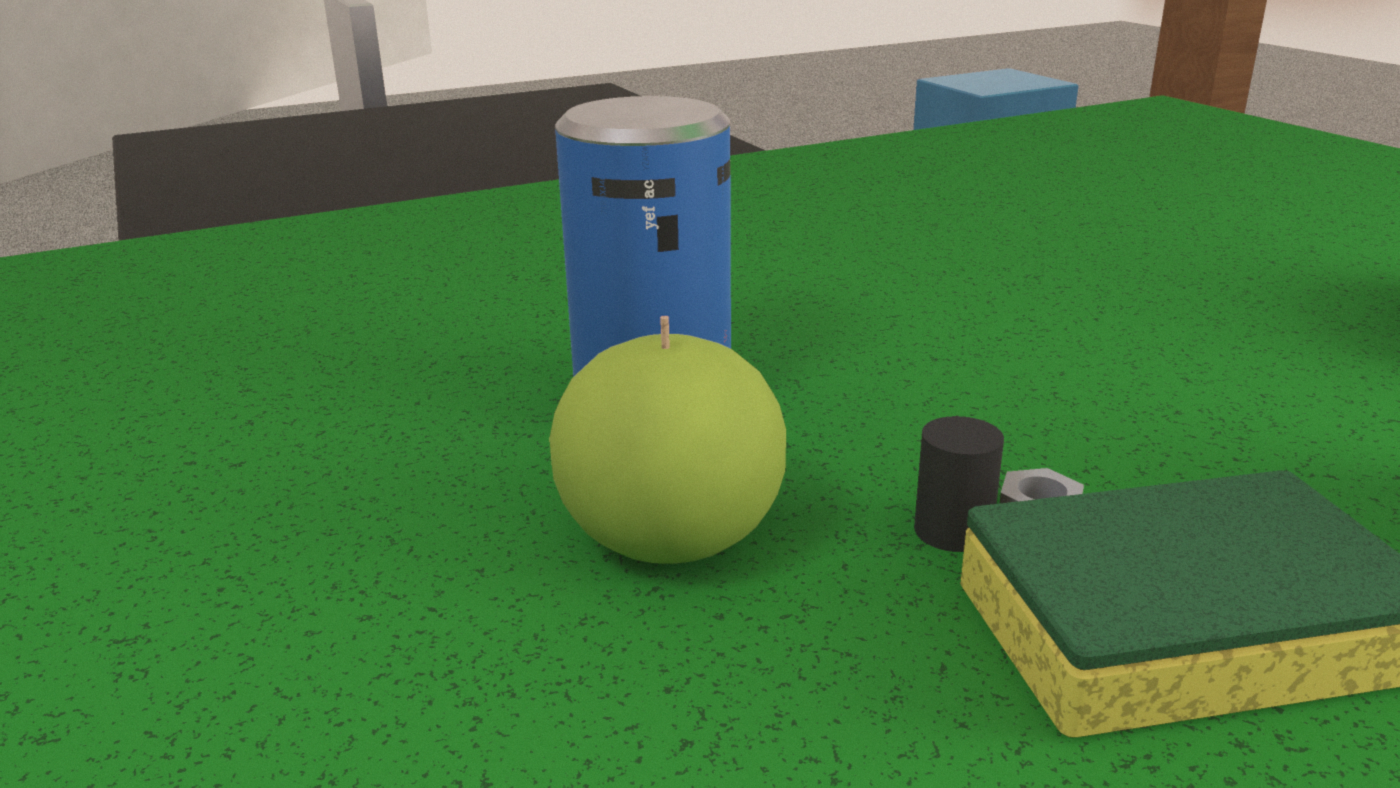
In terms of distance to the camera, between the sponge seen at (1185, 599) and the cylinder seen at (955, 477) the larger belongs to the cylinder.
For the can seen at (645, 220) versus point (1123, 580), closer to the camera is point (1123, 580).
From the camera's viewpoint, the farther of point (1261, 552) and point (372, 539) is point (372, 539).
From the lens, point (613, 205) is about 40.2 centimetres away.
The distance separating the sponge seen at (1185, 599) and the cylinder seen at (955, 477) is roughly 8.2 centimetres.
